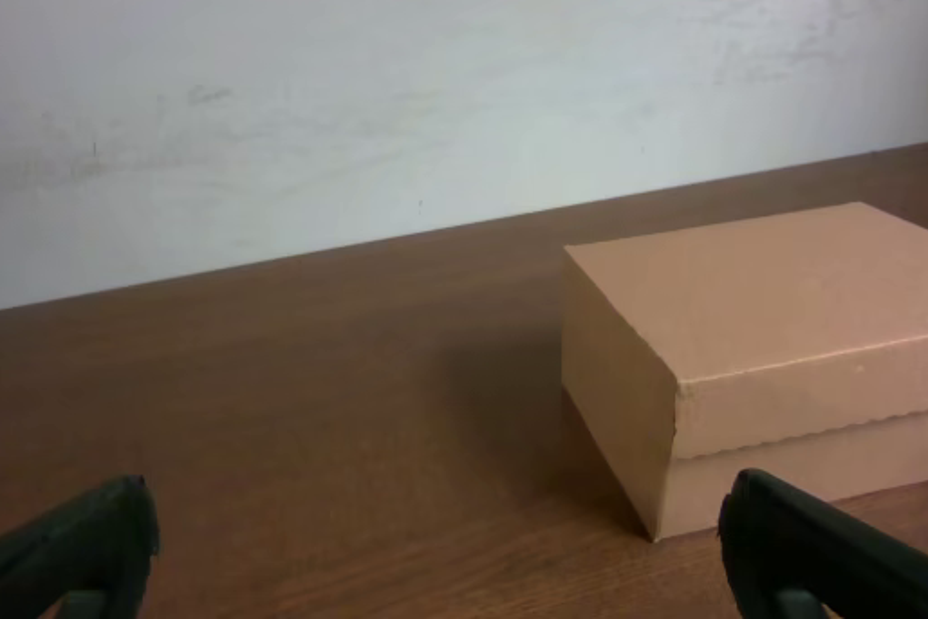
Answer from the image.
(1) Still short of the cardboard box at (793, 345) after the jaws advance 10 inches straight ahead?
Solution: no
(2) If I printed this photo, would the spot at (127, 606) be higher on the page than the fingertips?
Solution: No.
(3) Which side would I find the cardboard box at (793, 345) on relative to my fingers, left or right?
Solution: Should be right.
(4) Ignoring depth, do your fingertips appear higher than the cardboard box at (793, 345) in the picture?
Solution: No.
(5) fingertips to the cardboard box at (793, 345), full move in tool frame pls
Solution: It's 5.8 inches right, 2.2 inches down and 5.6 inches forward.
